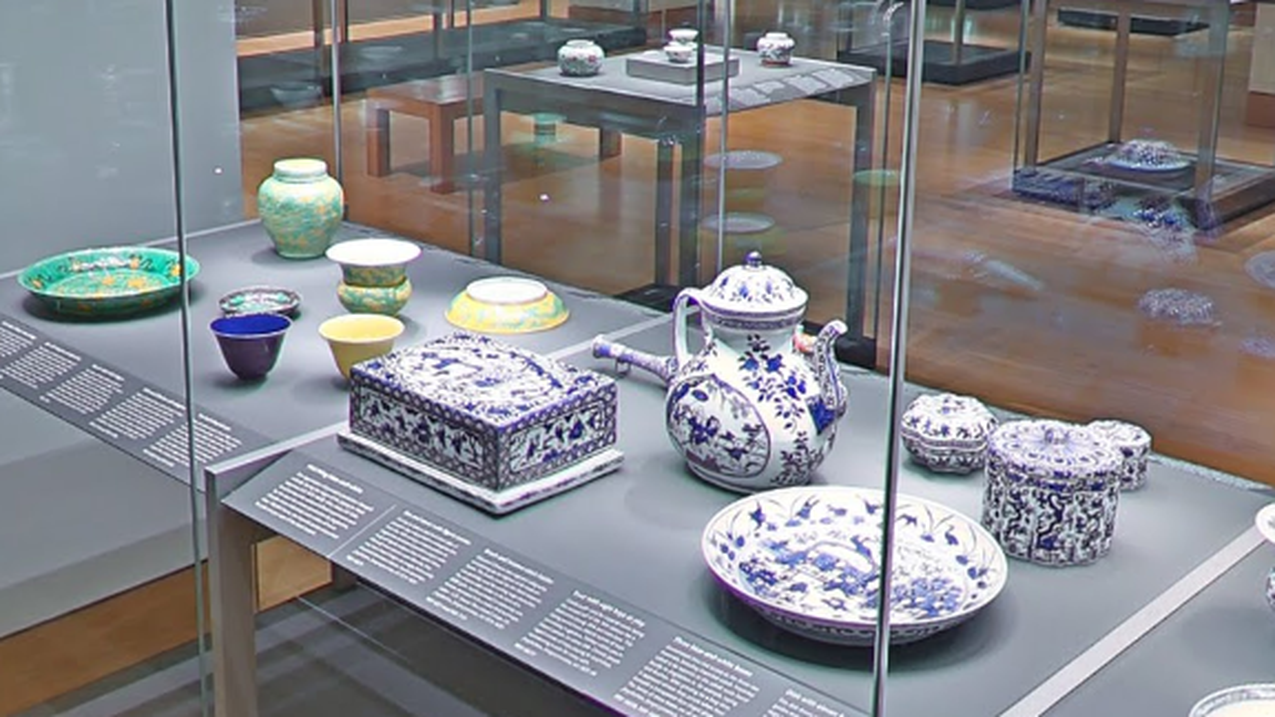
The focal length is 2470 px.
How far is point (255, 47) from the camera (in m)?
3.327
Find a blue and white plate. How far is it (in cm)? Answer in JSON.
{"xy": [844, 563], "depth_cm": 232.8}
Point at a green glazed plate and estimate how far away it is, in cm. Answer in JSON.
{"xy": [107, 279], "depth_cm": 306.4}
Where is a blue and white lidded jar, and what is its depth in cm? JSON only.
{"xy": [1052, 492], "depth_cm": 229.9}
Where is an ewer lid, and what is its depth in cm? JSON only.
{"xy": [753, 293], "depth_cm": 246.0}
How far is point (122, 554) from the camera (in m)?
3.339
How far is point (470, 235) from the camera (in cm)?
335.7
